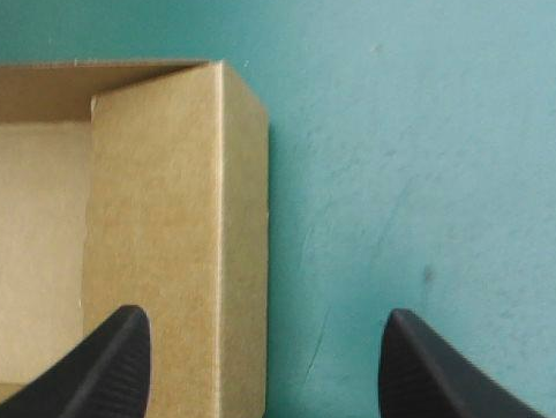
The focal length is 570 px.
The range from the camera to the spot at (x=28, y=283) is 37.5 centimetres.
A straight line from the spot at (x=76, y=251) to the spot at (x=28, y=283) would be 3.9 centimetres long.
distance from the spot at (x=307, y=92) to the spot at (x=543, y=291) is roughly 18.1 centimetres
